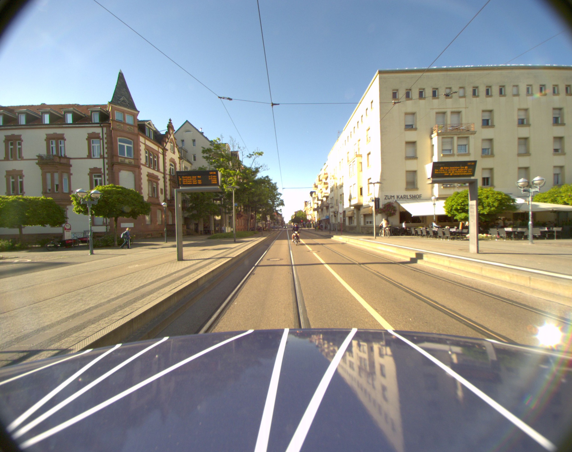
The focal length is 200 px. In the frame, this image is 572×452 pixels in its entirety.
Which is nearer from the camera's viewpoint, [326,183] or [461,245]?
[461,245]

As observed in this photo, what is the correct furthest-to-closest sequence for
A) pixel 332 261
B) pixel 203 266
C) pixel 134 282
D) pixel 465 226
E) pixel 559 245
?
pixel 465 226
pixel 559 245
pixel 332 261
pixel 203 266
pixel 134 282

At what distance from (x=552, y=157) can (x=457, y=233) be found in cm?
2037

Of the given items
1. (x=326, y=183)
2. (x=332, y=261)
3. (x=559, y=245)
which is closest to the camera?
(x=332, y=261)

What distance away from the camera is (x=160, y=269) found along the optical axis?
7063 mm

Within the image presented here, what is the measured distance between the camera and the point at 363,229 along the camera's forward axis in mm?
28477

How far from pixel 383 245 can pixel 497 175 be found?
2219cm

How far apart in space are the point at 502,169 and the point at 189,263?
32.7 meters

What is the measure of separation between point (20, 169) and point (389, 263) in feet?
128

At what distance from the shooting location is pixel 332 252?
39.3 ft

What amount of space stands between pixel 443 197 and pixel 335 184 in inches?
848

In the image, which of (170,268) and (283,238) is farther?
(283,238)

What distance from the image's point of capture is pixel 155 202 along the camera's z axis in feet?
92.1

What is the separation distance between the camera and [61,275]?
7.21 m

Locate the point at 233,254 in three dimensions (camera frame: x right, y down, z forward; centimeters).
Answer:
(-261, 126, 981)

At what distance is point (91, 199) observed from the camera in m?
14.5

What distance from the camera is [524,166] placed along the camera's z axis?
74.1 ft

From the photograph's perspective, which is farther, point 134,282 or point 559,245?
point 559,245

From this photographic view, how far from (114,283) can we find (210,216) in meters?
35.2

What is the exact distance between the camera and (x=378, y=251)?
10.8 m

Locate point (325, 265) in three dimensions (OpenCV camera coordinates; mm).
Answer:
(1530, 1483, 8056)

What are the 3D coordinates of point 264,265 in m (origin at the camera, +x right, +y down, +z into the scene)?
(-0.98, 1.58, 8.48)

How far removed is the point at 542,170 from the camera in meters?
22.6
